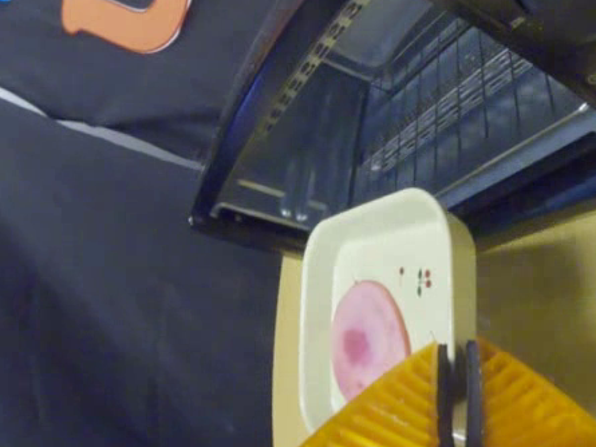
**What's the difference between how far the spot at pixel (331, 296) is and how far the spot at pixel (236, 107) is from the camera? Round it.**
3 centimeters

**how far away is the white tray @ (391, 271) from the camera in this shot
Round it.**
20 centimeters

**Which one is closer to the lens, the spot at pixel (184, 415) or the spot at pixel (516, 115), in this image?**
the spot at pixel (516, 115)

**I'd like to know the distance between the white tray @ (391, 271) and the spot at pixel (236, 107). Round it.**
12 centimeters

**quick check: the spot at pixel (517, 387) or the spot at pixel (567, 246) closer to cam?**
the spot at pixel (517, 387)

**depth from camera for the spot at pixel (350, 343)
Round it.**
22 centimeters

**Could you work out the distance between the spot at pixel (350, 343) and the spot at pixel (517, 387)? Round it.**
12 centimeters

